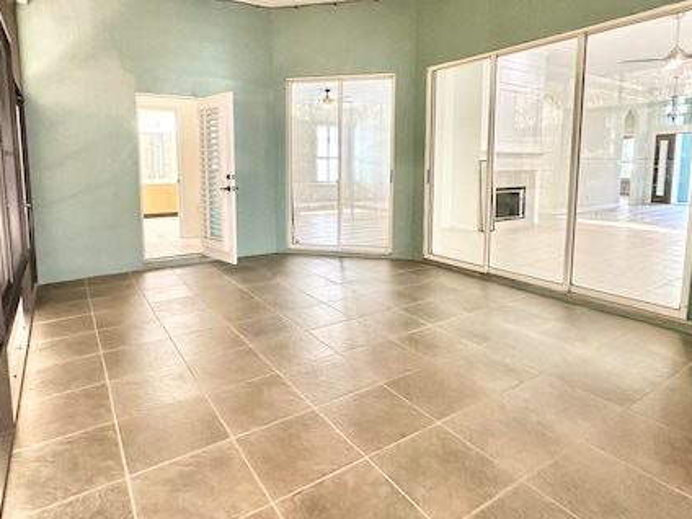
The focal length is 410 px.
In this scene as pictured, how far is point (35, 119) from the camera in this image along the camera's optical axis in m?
4.23

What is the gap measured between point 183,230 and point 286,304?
3.50 metres

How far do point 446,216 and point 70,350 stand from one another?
5.70 m

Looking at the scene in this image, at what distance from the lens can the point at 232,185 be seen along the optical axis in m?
4.89

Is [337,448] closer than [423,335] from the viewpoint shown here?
Yes

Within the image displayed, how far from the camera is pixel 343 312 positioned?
384 cm

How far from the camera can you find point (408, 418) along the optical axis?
7.73ft

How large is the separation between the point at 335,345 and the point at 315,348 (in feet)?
0.50

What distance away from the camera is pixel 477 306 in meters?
4.07

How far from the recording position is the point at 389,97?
18.7 feet

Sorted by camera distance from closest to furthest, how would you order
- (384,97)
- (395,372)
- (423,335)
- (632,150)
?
(395,372)
(423,335)
(384,97)
(632,150)

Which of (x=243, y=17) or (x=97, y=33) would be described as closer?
(x=97, y=33)

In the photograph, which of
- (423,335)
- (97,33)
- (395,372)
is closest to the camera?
(395,372)

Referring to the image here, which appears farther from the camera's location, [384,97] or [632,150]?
[632,150]

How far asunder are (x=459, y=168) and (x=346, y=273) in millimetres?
3099

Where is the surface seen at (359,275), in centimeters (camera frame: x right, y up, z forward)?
(15, -15, 507)

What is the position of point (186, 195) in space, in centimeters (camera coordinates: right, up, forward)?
(-259, 107, 654)

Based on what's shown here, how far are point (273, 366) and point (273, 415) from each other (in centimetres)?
54

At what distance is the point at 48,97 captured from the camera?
167 inches

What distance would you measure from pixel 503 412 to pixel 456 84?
5472mm

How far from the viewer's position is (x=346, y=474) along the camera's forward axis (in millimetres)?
1962

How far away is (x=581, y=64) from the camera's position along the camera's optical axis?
148 inches

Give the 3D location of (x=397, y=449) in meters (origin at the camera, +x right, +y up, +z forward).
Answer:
(0.24, -0.89, 2.13)
